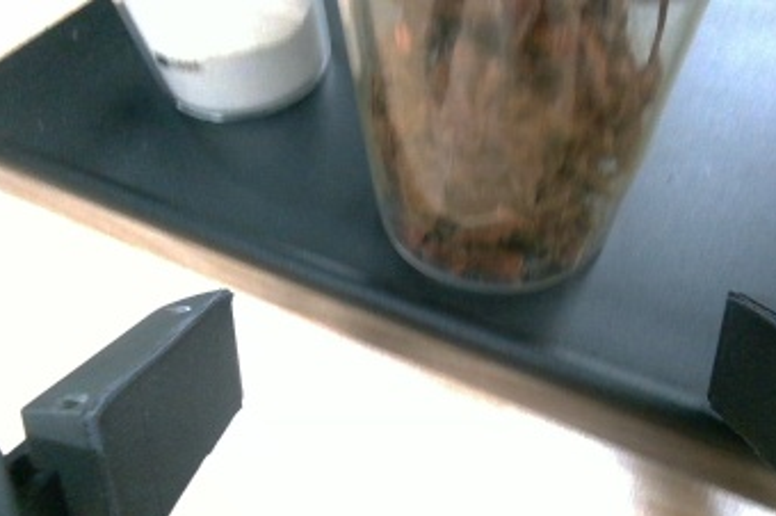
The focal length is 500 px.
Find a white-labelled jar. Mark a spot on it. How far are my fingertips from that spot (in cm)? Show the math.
Where the fingertips would meet: pixel (472, 302), depth ≈ 11.2 cm
White-labelled jar: pixel (236, 51), depth ≈ 14.0 cm
Ahead = object depth - fingertip depth = 14.0 - 11.2 = 2.8 cm
Right of the fingertips ≈ -6.5 cm
Down from the fingertips ≈ -7.0 cm
Total distance = sqrt(ahead^2 + right^2 + down^2) = sqrt(2.8^2 + (-6.5)^2 + (-7.0)^2) = 10.0 cm
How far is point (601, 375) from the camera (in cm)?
10.6
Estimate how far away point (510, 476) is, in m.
0.106
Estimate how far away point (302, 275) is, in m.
0.126
